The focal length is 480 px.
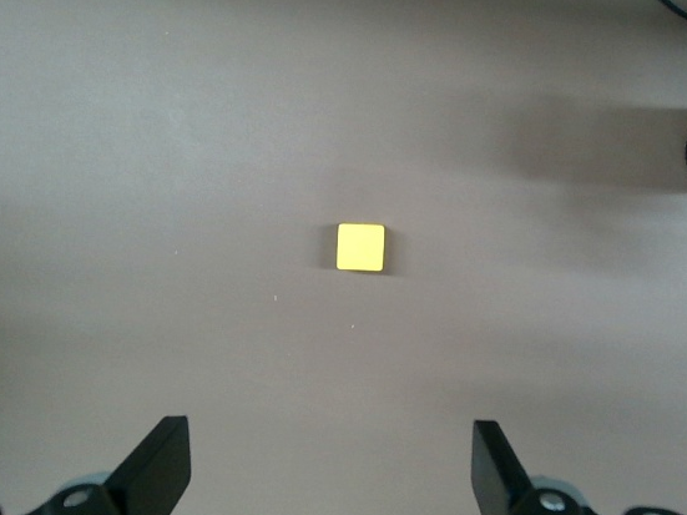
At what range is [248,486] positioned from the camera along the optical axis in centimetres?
61.3

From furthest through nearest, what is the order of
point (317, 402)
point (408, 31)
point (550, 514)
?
point (317, 402), point (408, 31), point (550, 514)

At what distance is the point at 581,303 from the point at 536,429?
0.165 m

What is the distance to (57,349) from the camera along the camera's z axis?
60.9cm

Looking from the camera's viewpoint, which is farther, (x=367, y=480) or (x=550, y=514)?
(x=367, y=480)

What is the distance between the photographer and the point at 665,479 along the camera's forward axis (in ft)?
1.893

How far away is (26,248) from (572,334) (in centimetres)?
66.8

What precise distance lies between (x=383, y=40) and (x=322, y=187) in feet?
0.596

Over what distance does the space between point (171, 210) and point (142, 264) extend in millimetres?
76

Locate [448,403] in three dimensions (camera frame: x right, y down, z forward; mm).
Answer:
(129, 179, 585)

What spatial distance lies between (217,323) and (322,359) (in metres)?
0.134

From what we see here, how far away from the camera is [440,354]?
580mm

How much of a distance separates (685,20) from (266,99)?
48.6 cm

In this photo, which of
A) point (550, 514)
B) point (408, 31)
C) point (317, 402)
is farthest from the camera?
point (317, 402)

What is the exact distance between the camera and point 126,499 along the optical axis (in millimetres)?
116

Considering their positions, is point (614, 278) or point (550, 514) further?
point (614, 278)

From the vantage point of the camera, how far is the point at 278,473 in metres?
0.608

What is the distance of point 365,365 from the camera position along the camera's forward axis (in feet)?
1.925

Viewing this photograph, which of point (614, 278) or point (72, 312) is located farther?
point (72, 312)

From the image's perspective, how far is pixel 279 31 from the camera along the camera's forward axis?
554 mm

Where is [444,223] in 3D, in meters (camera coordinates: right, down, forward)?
(0.119, -0.040, 0.564)

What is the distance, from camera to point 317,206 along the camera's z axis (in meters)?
0.571

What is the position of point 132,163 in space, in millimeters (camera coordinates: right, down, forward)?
(-248, -110, 580)
